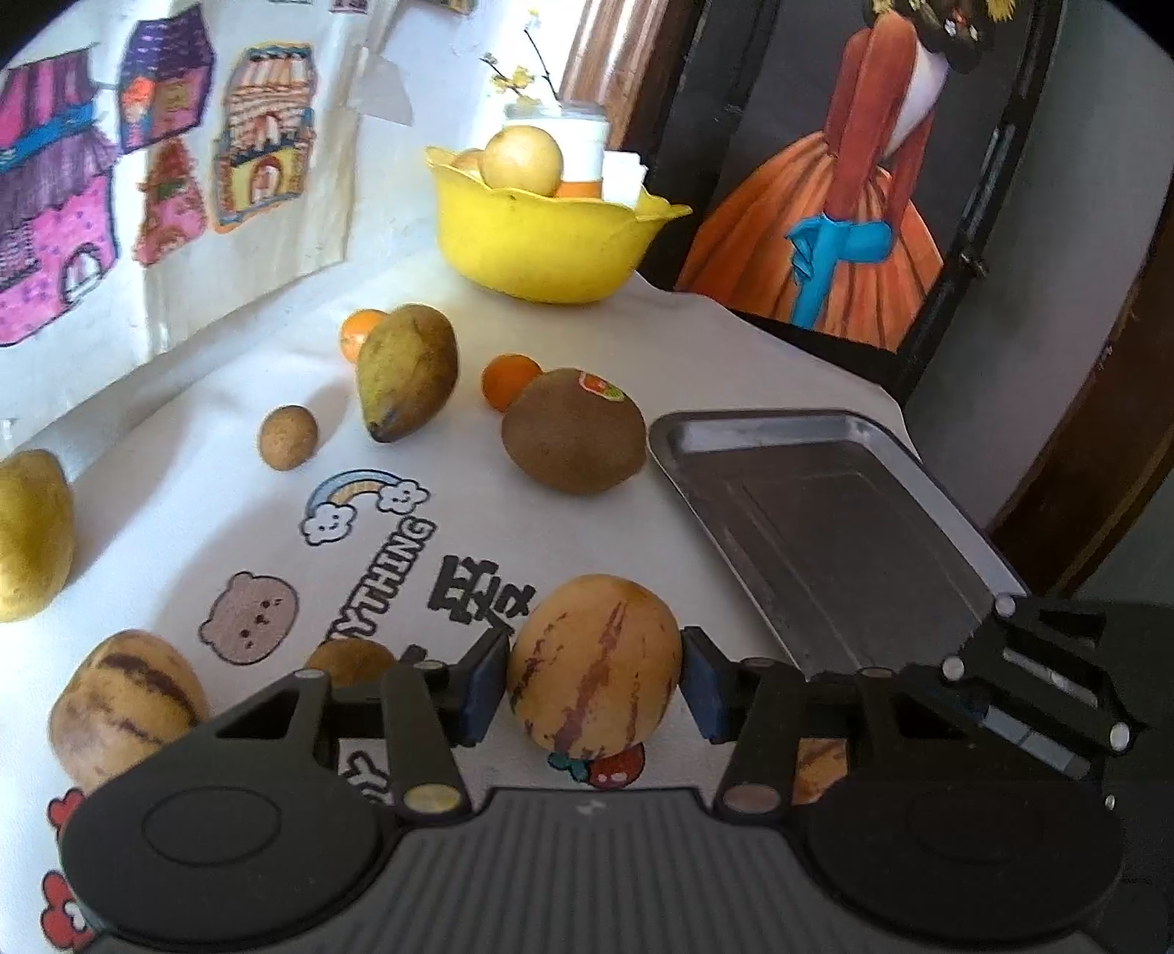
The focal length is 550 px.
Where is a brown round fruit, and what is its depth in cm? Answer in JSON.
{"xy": [593, 674], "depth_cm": 12.4}
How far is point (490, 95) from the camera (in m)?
0.363
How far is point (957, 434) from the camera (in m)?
1.164
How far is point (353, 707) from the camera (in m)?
0.089
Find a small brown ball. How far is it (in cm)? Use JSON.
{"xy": [287, 442], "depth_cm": 20.2}
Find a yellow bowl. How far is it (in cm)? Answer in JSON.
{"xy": [519, 243], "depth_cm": 34.6}
